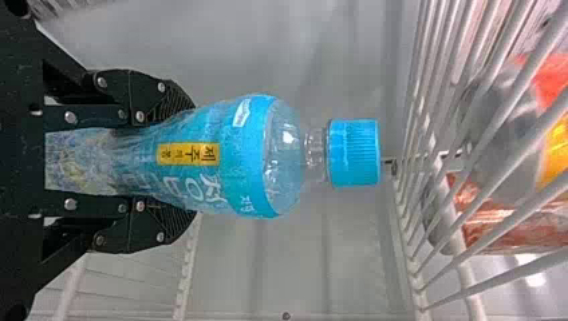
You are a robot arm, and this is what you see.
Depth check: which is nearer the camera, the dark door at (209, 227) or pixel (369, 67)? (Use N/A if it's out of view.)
N/A
